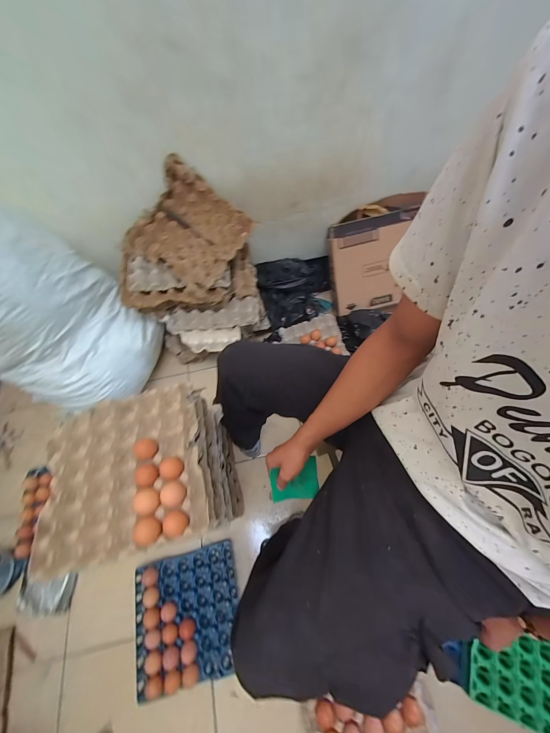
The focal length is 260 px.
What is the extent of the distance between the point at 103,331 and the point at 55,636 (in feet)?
3.019

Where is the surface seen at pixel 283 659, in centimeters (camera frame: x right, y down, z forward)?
(1.1, 40.2, 36.2)

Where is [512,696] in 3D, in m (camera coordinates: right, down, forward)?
(0.544, 0.757, 0.604)

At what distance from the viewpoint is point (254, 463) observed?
945 mm

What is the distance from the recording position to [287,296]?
46.99 inches

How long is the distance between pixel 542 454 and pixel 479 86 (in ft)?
3.832

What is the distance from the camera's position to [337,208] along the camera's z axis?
1.036 metres

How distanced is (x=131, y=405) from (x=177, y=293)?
0.404 m

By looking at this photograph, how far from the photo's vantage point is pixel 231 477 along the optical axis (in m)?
0.872

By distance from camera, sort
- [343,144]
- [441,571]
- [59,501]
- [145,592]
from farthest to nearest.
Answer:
[343,144] > [145,592] > [59,501] > [441,571]

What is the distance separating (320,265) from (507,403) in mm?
1114

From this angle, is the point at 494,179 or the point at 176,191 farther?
the point at 176,191

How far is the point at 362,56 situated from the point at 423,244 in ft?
2.584

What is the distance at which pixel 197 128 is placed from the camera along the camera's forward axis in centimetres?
77.1

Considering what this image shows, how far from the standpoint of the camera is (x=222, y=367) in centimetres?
58.1

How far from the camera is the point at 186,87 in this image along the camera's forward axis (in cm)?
67.2

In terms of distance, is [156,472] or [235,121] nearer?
[156,472]

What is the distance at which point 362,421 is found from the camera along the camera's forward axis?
0.426m

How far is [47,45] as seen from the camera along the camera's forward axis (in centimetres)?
71.5

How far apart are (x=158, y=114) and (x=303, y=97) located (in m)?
0.402

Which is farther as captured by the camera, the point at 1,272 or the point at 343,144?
the point at 343,144

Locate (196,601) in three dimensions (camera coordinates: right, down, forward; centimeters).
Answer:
(-22.6, 67.7, 76.0)

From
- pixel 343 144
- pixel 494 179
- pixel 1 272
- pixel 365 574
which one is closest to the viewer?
pixel 494 179
